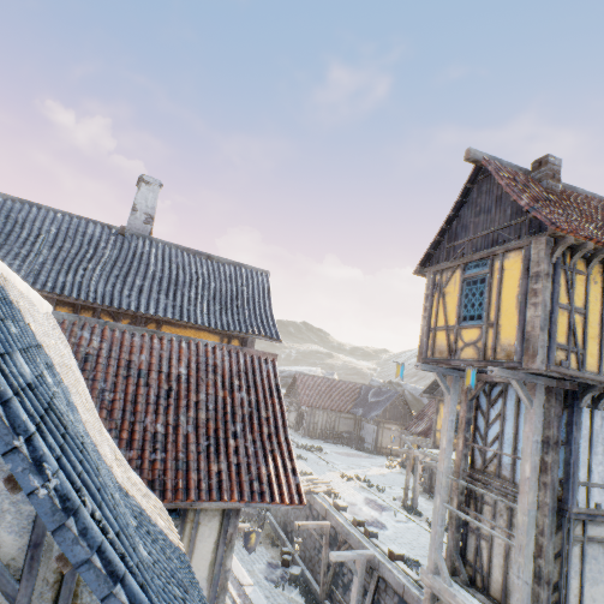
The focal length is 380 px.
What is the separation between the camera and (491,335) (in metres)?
9.92

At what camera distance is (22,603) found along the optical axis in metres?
2.00

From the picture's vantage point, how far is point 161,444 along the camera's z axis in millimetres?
7239

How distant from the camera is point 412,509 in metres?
20.3

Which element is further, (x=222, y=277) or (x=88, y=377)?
(x=222, y=277)

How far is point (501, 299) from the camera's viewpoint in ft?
32.5

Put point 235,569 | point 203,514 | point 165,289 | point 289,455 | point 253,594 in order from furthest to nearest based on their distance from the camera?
point 165,289 > point 235,569 > point 253,594 > point 289,455 > point 203,514

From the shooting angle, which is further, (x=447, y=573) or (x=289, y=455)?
(x=447, y=573)

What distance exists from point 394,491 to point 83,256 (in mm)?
21388

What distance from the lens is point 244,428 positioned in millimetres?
8464

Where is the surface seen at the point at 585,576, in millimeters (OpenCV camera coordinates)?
(6398, 6273, 9151)

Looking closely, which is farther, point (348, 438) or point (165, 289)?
point (348, 438)

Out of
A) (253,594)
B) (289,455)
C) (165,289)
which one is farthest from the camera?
(165,289)

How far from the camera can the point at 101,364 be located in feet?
25.3

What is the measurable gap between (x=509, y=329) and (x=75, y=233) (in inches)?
522

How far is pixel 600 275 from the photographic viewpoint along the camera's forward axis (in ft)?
31.5

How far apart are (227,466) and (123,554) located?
6.15 m

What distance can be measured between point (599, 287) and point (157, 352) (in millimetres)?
10379

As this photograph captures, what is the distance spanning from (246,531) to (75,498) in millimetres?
7669

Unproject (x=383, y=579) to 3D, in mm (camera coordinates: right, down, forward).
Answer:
(2800, 9714, 13491)

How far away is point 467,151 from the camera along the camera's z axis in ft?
37.4

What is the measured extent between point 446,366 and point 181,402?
7.51 m

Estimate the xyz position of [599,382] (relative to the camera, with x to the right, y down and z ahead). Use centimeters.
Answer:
(670, 184, 925)
